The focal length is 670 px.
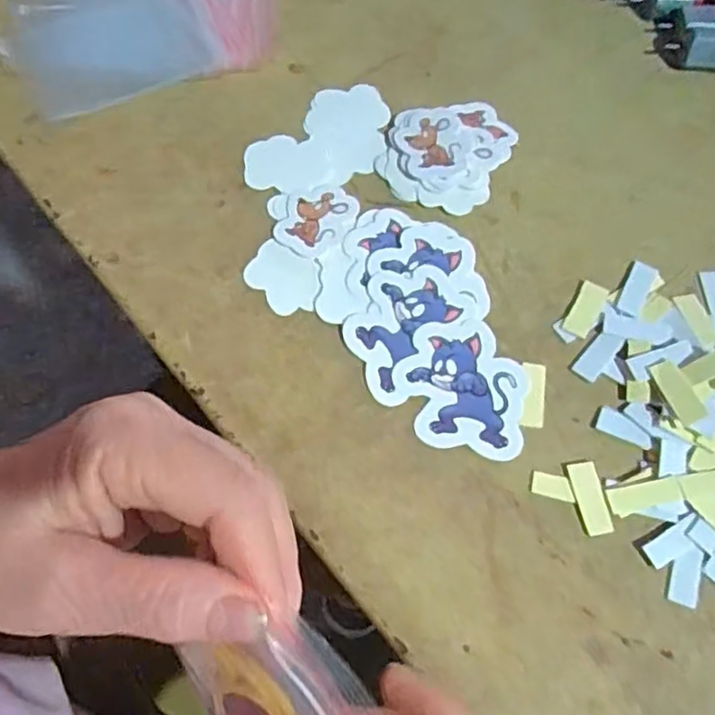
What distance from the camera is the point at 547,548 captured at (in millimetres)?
262

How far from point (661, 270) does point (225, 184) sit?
209mm

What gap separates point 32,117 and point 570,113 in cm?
27.7

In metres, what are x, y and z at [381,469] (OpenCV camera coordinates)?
(0.010, 0.046, 0.276)

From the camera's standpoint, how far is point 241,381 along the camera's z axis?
0.289 m

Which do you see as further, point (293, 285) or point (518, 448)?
point (293, 285)

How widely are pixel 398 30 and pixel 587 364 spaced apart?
0.218 m

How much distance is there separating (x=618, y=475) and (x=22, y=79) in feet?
1.152

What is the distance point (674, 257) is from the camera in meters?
0.313

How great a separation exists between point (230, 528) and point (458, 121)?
0.238 meters

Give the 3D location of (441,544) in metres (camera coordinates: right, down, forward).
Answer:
(0.033, 0.072, 0.261)

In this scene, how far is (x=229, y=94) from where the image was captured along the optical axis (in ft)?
1.155

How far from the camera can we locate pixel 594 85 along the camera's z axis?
362mm

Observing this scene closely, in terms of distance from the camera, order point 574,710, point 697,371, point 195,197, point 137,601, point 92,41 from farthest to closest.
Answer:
point 92,41
point 195,197
point 697,371
point 574,710
point 137,601

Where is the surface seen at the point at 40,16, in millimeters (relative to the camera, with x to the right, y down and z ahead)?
(-171, -184, 364)

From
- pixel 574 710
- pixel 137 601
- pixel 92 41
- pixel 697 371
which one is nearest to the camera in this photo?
pixel 137 601

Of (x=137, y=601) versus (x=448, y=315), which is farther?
(x=448, y=315)

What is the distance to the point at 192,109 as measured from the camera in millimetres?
347

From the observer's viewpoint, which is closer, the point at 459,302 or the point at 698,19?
the point at 459,302

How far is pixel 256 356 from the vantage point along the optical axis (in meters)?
0.294

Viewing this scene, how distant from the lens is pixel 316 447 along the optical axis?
27.9 centimetres

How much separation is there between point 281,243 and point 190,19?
143 millimetres

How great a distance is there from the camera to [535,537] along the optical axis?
0.264 m
